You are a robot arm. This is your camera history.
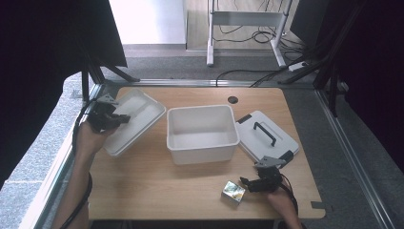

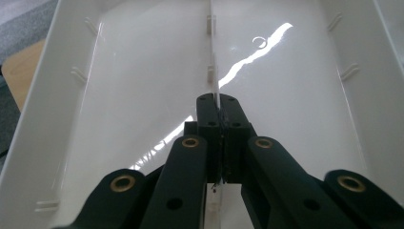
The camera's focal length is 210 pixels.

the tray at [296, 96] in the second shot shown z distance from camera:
6.8 in
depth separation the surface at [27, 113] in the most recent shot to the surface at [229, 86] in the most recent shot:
2.1 in
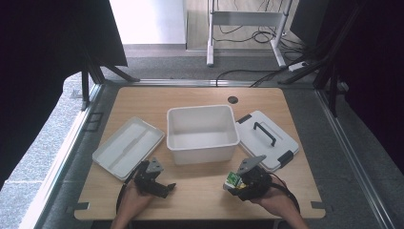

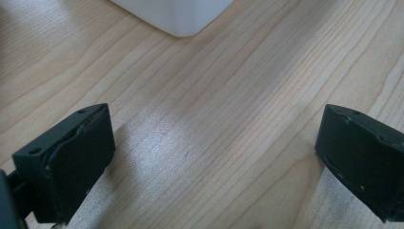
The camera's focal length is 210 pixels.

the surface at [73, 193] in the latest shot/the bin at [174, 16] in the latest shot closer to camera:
The surface at [73, 193] in the latest shot
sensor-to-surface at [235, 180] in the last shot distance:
3.7 in
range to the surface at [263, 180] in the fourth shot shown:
3.7 in
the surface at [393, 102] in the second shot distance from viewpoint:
4.9 in
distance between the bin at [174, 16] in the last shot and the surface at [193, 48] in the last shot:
0.9 in
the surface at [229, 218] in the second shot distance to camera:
5.5 in
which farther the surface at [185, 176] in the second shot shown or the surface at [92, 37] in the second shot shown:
The surface at [92, 37] in the second shot shown
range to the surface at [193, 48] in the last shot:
4.7 in
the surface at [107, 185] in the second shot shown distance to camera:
2.4 in
